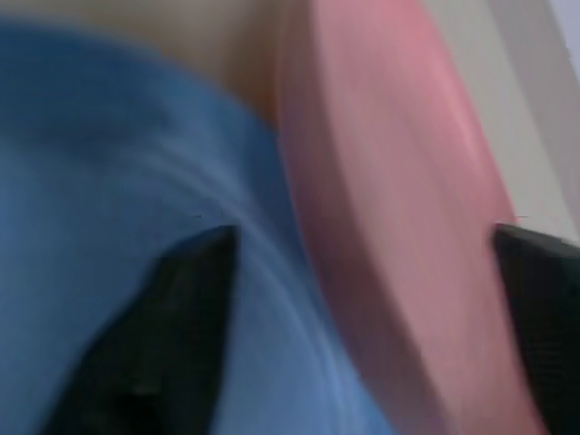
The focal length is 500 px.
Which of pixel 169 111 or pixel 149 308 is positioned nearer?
pixel 149 308

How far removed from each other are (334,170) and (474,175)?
0.552 ft

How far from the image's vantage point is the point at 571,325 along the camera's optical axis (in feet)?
0.232

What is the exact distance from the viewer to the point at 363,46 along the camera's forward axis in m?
0.189

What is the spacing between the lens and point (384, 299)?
0.094 m

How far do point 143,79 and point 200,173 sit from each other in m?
0.026

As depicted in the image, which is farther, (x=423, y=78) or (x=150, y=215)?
(x=423, y=78)

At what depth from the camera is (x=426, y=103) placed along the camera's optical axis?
8.85 inches

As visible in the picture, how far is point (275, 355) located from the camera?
5.30 inches

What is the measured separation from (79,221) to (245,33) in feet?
0.266

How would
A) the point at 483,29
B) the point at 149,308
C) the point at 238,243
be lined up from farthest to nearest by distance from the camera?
1. the point at 483,29
2. the point at 238,243
3. the point at 149,308

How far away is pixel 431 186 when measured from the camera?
216 millimetres

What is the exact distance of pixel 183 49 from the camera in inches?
5.38

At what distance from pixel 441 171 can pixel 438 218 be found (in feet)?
0.084

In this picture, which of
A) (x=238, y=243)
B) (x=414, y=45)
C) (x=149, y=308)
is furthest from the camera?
(x=414, y=45)

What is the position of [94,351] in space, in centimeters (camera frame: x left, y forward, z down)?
(2.6, 6.7, 1.8)

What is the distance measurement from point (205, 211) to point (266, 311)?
0.105ft

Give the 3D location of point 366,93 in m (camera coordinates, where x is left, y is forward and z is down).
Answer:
(-0.030, 0.189, -0.049)

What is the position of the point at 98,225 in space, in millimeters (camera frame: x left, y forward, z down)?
(41, 109, 2)

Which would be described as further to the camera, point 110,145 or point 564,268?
point 110,145

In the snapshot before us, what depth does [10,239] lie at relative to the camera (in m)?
0.097

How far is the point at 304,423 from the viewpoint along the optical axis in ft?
0.451
